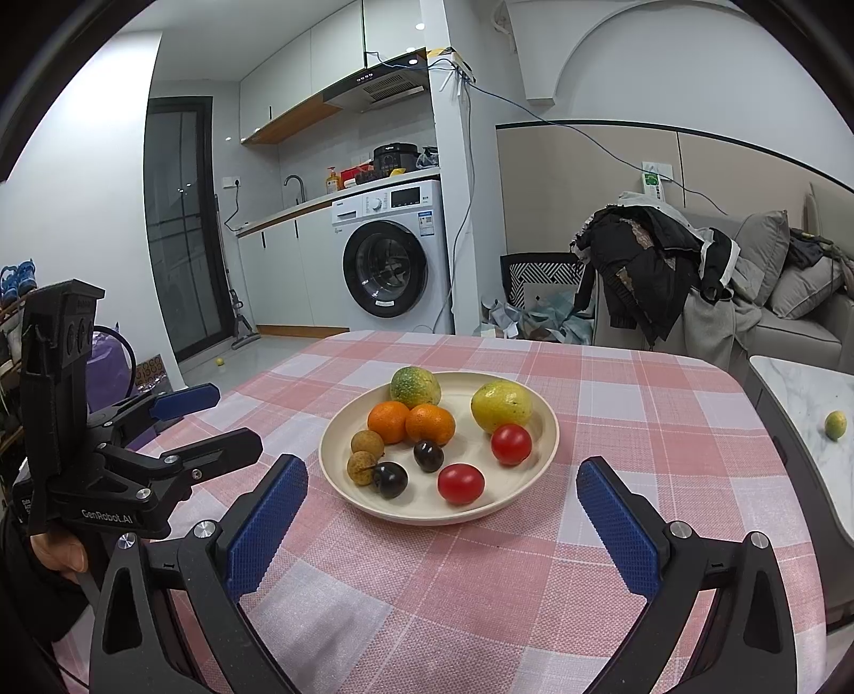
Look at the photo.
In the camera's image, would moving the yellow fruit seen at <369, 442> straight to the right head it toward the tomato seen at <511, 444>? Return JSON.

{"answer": "yes"}

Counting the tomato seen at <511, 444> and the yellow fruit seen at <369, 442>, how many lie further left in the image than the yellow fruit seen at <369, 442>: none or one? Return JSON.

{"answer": "none"}

